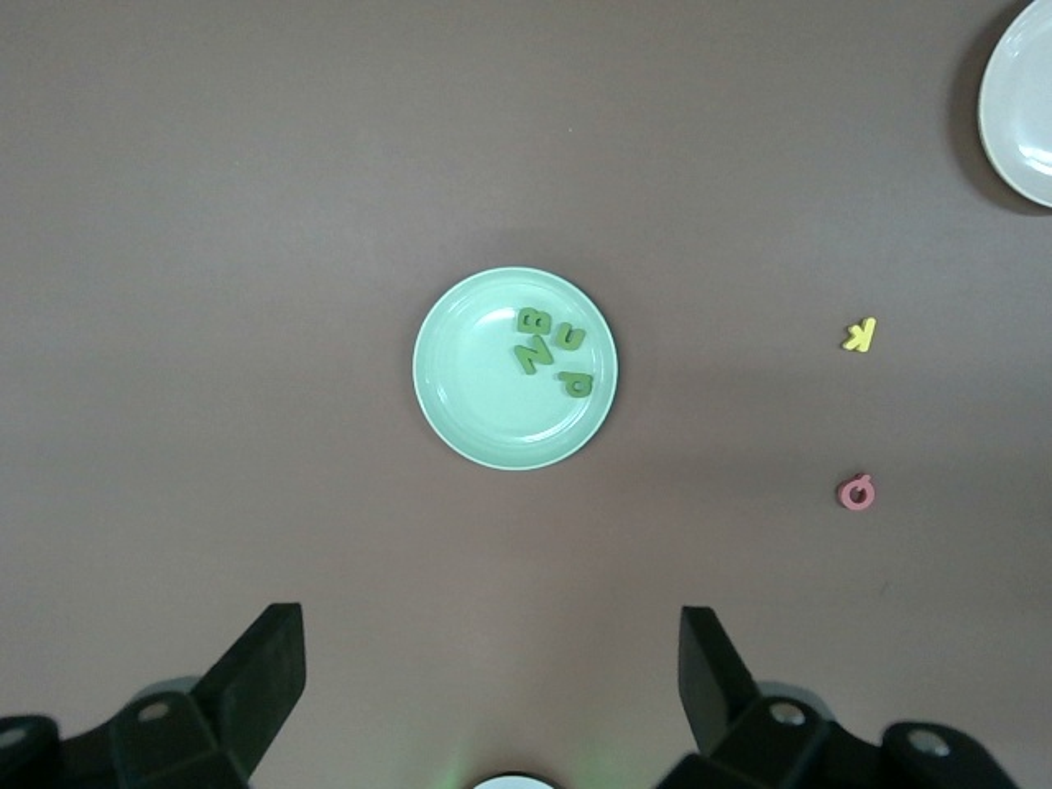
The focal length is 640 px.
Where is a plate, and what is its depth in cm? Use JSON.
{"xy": [516, 354], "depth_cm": 63.6}
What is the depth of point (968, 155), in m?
0.592
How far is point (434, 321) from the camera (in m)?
0.623
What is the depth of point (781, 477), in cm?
65.3
